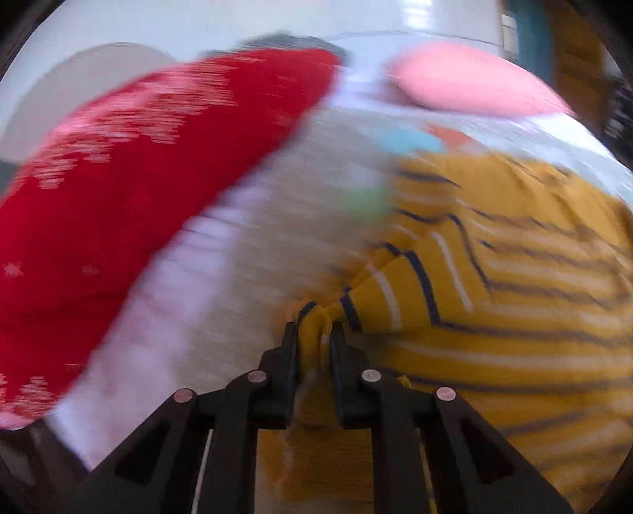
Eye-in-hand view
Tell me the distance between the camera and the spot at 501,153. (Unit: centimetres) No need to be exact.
25 centimeters.
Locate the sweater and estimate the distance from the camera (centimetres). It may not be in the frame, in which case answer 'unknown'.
495,277, 14 centimeters
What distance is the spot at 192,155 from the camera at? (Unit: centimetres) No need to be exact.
25 centimeters.
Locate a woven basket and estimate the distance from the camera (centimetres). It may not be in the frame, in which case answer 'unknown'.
unknown
